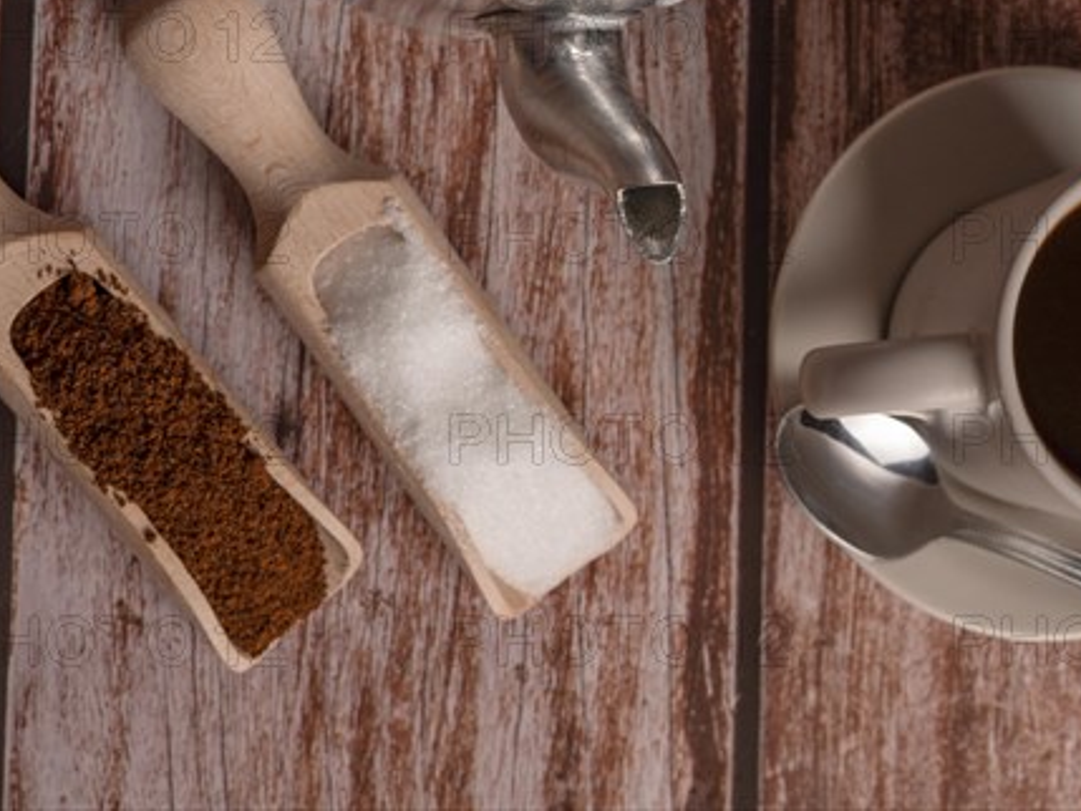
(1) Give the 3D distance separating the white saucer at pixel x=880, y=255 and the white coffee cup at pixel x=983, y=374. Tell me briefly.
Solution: Approximately 6.4 cm.
